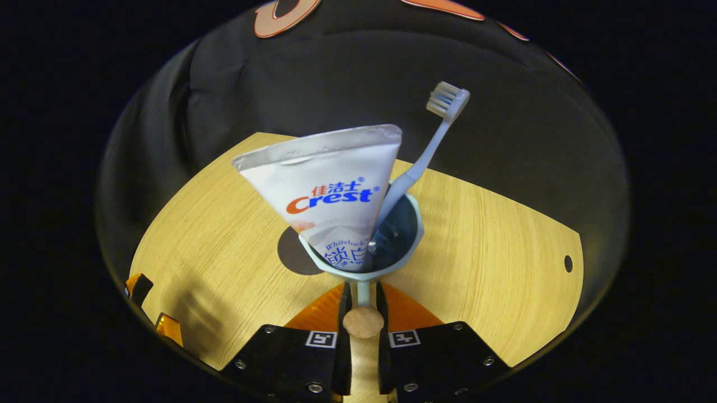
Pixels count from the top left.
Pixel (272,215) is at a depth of 26.3 cm.
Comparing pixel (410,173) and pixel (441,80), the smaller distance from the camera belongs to pixel (410,173).
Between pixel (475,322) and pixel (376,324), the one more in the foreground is pixel (376,324).
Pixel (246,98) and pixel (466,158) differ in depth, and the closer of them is pixel (466,158).
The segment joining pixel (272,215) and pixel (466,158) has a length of 37.5 cm.
